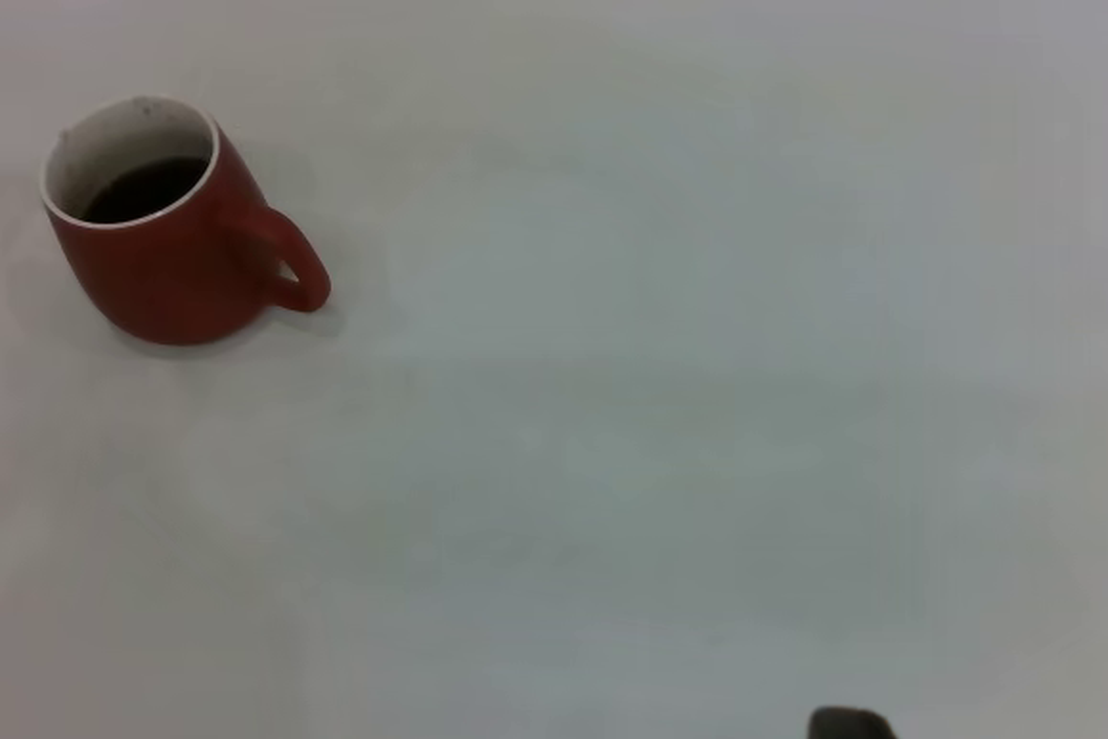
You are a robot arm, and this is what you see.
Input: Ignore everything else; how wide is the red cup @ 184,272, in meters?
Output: 0.094 meters or so.
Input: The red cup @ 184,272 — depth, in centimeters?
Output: About 53.3 centimeters.
